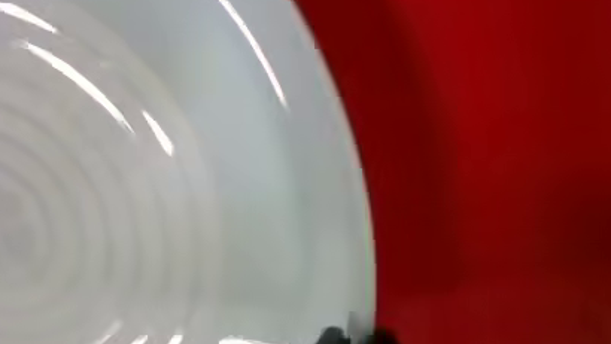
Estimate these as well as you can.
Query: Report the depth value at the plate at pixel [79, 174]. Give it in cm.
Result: 12.1
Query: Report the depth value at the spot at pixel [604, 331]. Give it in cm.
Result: 10.2
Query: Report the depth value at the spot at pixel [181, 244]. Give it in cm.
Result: 11.9
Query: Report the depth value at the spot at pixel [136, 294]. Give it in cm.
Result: 12.5
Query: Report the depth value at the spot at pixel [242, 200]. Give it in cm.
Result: 11.3
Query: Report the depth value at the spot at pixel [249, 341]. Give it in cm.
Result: 12.1
